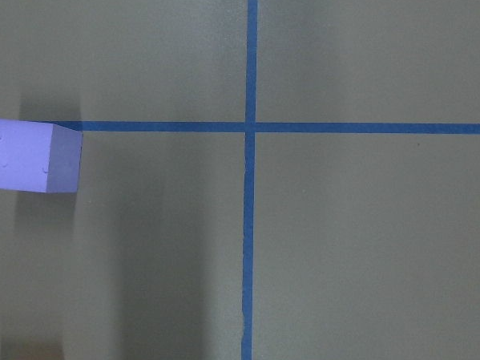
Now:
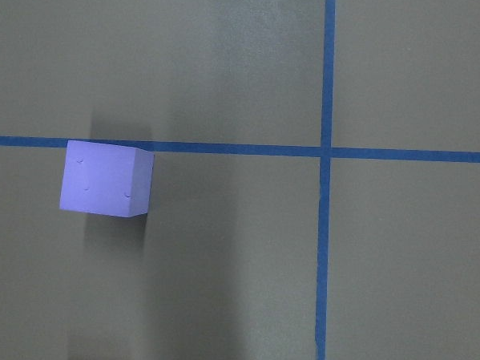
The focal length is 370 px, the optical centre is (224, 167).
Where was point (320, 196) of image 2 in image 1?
[246, 171]
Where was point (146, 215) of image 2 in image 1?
[74, 194]
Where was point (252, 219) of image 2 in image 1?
[180, 195]
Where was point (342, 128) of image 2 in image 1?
[266, 104]
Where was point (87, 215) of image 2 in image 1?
[17, 195]
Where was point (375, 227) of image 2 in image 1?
[299, 199]
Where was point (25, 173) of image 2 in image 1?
out of view
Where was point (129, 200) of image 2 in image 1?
[47, 175]
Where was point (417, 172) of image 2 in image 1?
[339, 145]
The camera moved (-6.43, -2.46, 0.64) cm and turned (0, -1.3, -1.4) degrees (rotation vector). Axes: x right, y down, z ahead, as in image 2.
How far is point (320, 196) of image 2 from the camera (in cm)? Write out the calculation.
Match in image 1: (246, 171)
Lens distortion: small
Without the rotation = (246, 171) rotated by (0, 1.3, 1.4) degrees = (254, 172)
Shift in x = 254 - 320 = -66 px
Pixels from centre = 254 - 224 = 30 px
Depth = (focal length * move right - pixels from centre * move ahead) / shift = (370 * (-6.43) - 30 * 0.64) / (-66) = (-2379.1 - 19.2) / (-66) = -2398.3 / (-66) = 36.3 cm
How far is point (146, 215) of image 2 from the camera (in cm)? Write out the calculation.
Match in image 1: (74, 194)
Lens distortion: small
Without the rotation = (74, 194) rotated by (0, 1.3, 1.4) degrees = (83, 190)
Shift in x = 83 - 146 = -63 px
Pixels from centre = 83 - 224 = -141 px
Depth = (focal length * move right - pixels from centre * move ahead) / shift = (370 * (-6.43) - (-141) * 0.64) / (-63) = (-2379.1 - (-90.24)) / (-63) = -2288.86 / (-63) = 36.3 cm
